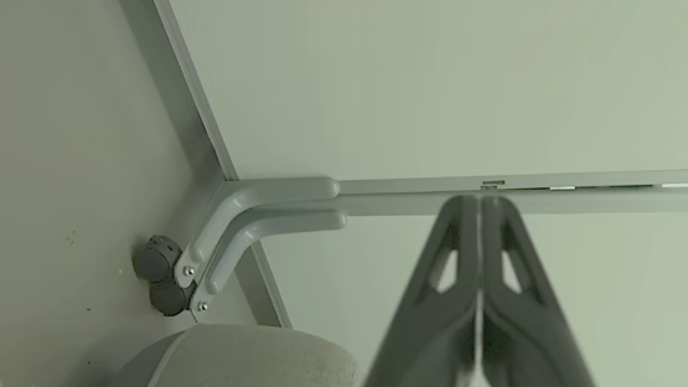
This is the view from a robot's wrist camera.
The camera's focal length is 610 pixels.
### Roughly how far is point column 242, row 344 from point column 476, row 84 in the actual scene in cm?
44.9

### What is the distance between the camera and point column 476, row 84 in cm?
82.2

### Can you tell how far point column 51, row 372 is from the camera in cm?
74.7

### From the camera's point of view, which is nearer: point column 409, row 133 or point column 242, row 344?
point column 242, row 344

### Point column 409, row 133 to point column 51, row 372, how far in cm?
53.3

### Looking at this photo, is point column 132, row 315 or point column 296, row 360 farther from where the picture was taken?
point column 132, row 315

